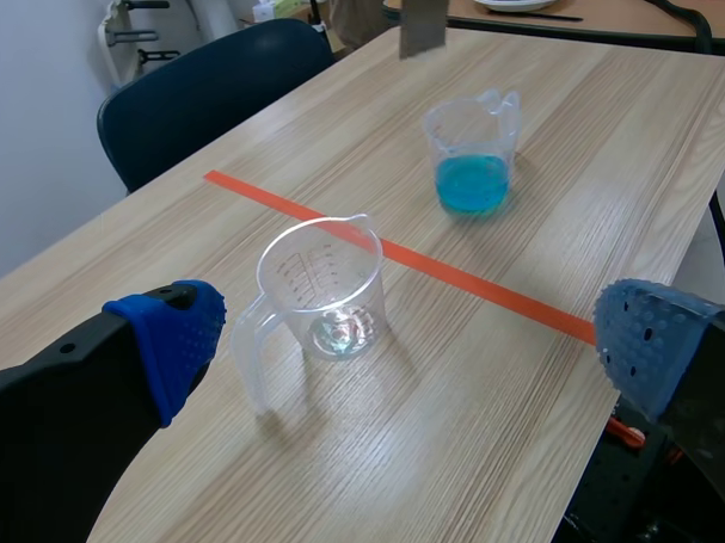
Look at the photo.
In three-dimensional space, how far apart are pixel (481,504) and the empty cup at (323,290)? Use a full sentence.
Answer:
Measured in 3D, the distance from pixel (481,504) to the empty cup at (323,290) is 8.3 in.
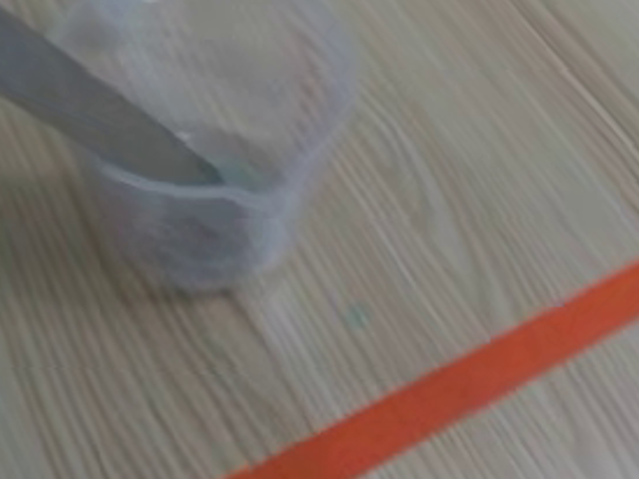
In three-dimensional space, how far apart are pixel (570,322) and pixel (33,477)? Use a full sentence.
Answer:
Measured in 3D, the distance from pixel (570,322) to pixel (33,477) is 7.7 in.
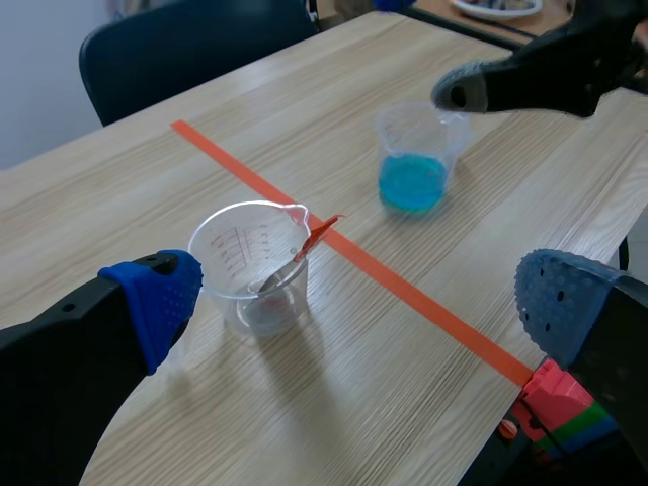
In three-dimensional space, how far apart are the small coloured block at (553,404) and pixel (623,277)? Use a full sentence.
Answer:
Measured in 3D, the distance from the small coloured block at (553,404) to pixel (623,277) is 9.8 in.
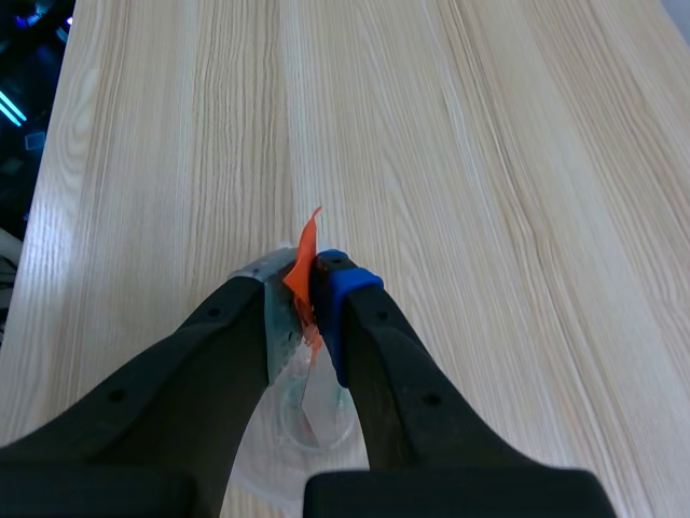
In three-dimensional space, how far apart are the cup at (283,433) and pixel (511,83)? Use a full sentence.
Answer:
Measured in 3D, the distance from the cup at (283,433) to pixel (511,83) is 14.0 in.
